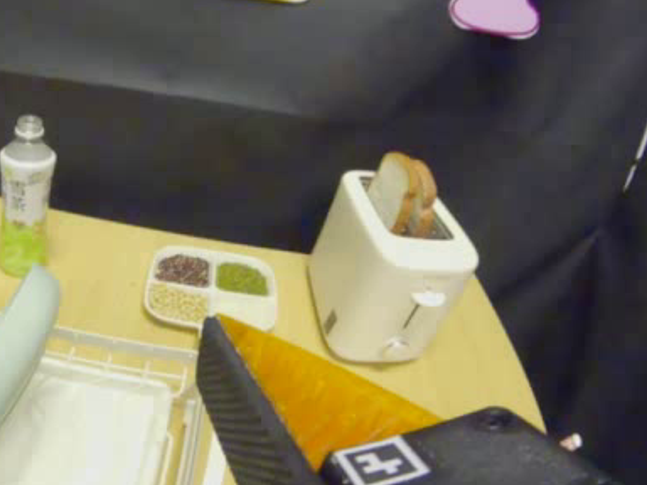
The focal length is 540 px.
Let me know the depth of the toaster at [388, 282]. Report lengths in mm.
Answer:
560 mm.
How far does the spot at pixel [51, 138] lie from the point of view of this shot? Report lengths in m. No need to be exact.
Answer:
0.73 m.
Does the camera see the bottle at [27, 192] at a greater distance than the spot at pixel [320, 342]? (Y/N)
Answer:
N.
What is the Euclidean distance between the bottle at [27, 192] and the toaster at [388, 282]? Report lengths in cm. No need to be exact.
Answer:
40 cm.
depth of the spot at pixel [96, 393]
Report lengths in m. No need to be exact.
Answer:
0.45 m.
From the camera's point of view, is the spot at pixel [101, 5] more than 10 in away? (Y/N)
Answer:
Y.
